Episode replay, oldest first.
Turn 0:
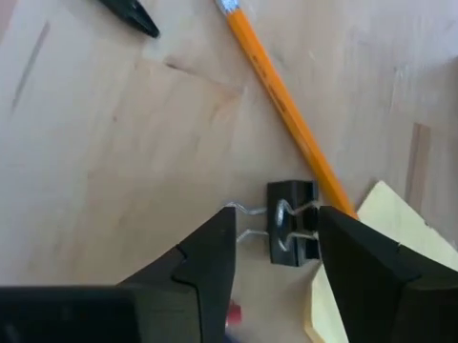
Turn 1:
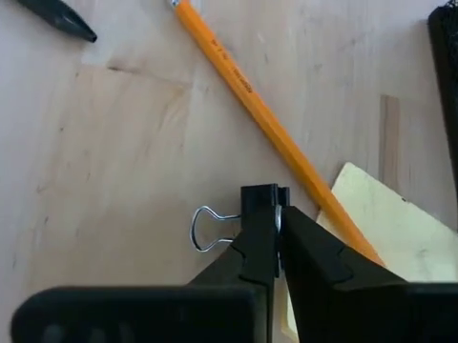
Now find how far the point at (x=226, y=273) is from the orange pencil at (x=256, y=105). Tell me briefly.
Somewhere around 8.2 centimeters.
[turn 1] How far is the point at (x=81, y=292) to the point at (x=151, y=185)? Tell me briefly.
Straight line: 8.6 centimeters.
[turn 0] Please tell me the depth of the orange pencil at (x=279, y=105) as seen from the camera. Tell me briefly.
The orange pencil at (x=279, y=105) sits about 13.4 centimeters away.
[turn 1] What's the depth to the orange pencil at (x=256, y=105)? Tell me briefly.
Maybe 12.8 centimeters.
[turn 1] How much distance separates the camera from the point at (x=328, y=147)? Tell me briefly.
Around 13.5 centimeters.
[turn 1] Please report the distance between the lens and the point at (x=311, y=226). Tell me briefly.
8.5 centimeters.
